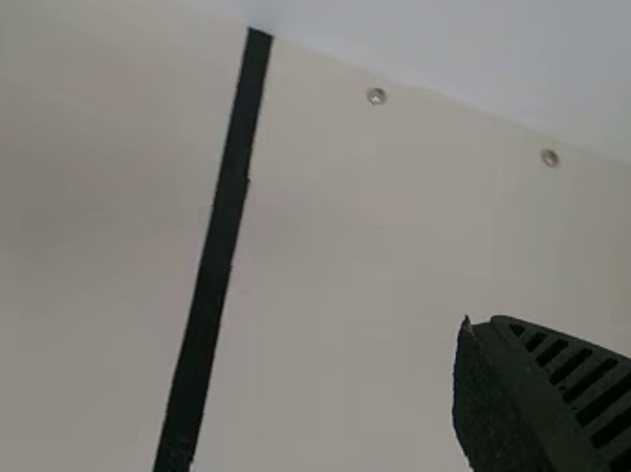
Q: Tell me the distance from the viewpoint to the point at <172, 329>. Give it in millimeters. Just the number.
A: 388
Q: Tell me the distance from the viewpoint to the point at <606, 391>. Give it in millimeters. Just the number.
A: 92
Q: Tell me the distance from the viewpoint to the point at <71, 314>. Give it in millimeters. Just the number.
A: 370
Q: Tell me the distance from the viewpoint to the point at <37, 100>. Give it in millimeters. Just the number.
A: 417
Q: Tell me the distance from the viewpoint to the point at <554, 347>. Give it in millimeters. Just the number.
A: 105
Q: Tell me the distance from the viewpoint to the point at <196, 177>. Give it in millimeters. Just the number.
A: 435
